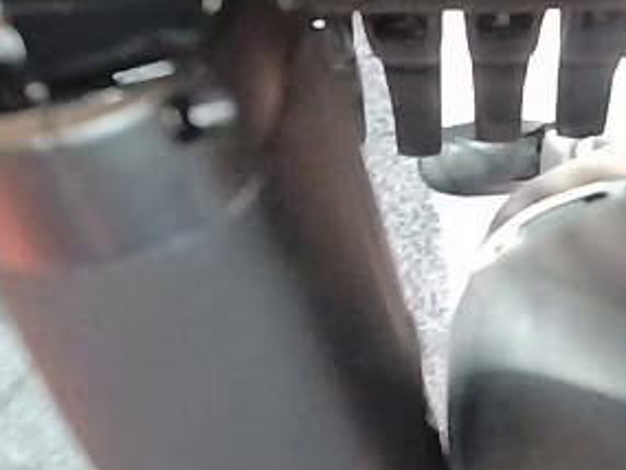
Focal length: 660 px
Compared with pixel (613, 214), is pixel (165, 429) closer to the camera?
yep
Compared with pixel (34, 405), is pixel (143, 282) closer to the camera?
yep
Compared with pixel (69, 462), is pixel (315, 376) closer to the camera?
yep
